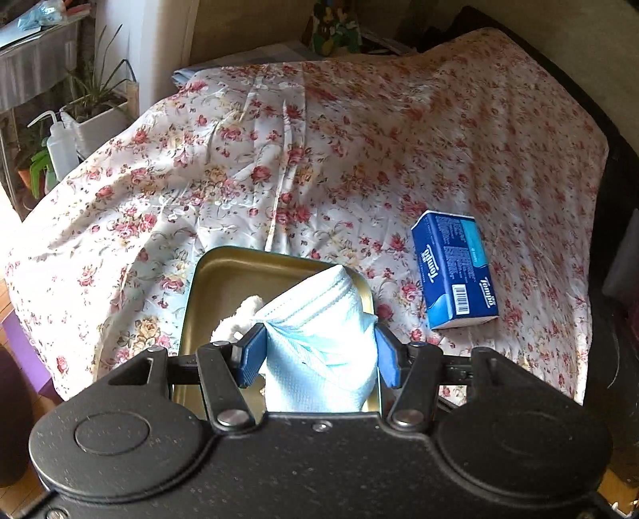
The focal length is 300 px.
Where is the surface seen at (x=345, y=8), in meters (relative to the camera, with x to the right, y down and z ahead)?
(0.065, -0.723, 0.626)

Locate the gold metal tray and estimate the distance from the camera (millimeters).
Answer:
(240, 276), 333 millimeters

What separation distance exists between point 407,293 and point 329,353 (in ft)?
0.925

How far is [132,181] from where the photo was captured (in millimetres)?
327

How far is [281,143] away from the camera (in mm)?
361

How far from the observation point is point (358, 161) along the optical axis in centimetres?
42.4

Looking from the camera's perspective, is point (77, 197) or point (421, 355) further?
point (77, 197)

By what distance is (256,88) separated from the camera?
0.362 m

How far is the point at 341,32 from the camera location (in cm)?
66.2

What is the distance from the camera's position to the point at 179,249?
0.320 metres

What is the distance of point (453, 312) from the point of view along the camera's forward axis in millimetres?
336

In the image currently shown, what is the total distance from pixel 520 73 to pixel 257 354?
1.107 m

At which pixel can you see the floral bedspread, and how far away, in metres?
(320, 140), 0.383 metres

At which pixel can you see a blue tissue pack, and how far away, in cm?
(455, 272), 35.8 cm

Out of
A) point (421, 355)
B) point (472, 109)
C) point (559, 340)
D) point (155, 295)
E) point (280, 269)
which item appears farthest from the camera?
point (472, 109)

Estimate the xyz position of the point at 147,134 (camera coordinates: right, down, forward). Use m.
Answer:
(-0.240, -0.172, 0.330)

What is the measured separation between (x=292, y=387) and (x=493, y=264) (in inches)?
18.52

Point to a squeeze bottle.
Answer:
(60, 144)

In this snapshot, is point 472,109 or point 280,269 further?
point 472,109

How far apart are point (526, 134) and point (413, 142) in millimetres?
467

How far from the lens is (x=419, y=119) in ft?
1.792

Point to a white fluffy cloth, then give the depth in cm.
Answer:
[240, 315], 27.1 cm

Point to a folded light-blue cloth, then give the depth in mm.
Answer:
(324, 339), 138 mm
